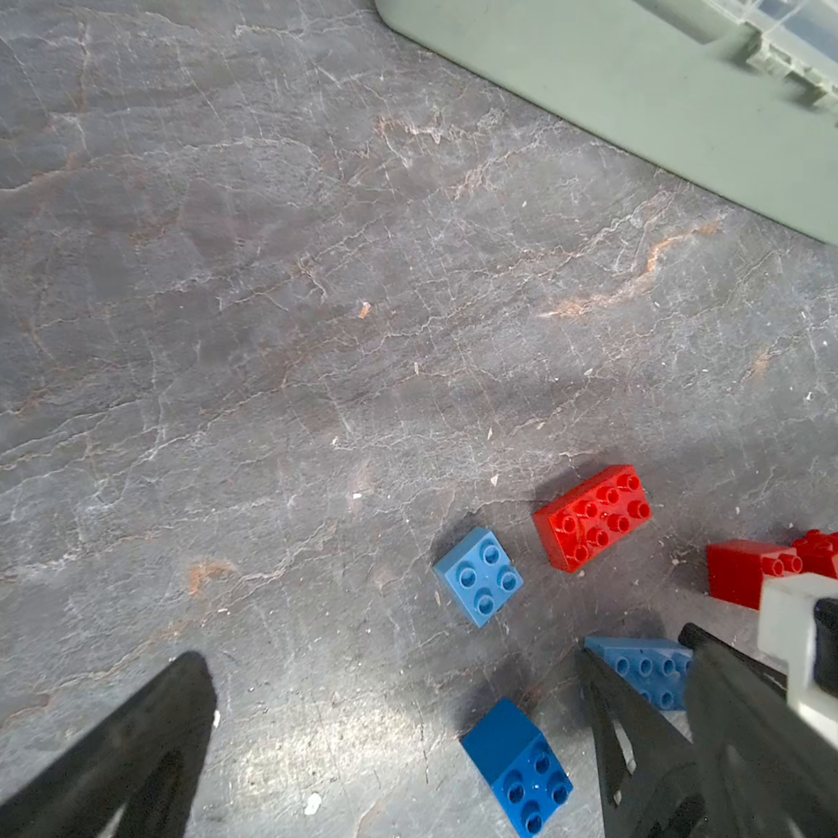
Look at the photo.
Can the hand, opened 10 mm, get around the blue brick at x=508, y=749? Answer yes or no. No.
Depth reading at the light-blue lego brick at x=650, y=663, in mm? 263
